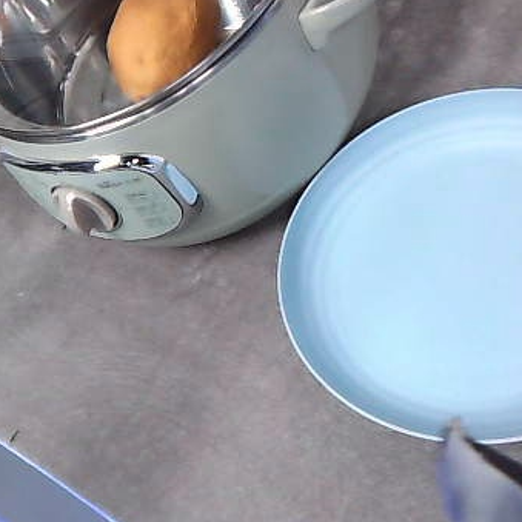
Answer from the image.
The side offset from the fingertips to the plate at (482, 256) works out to 0.151 m to the right.
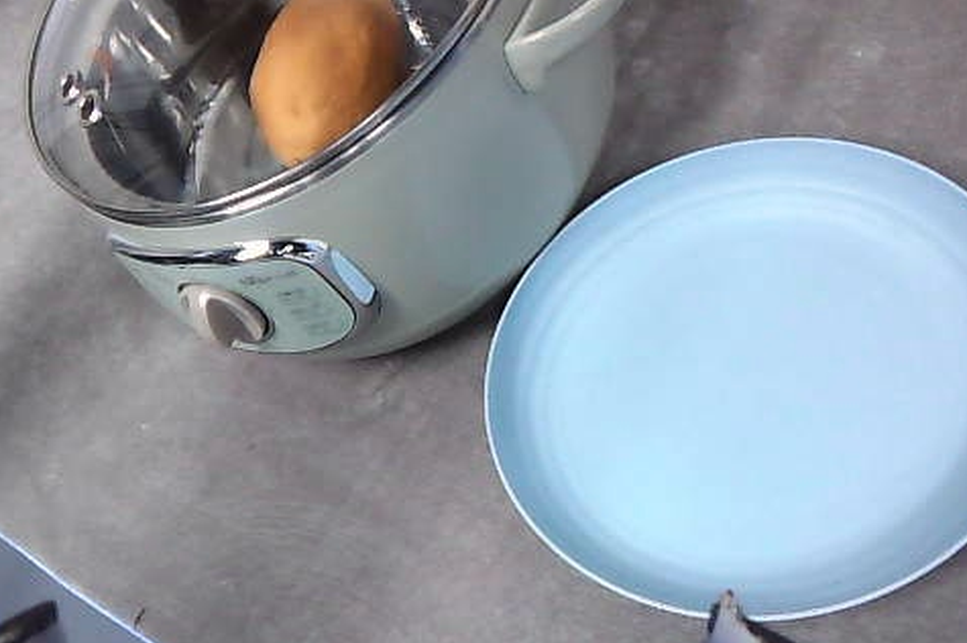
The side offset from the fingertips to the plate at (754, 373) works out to 0.146 m to the right.
